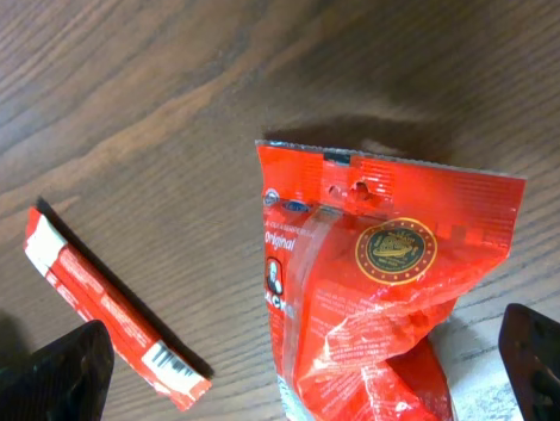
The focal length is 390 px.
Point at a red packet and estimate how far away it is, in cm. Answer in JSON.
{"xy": [93, 297], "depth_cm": 23.1}
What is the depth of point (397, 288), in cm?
12.5
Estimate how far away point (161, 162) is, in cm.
21.4
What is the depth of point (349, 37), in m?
0.175
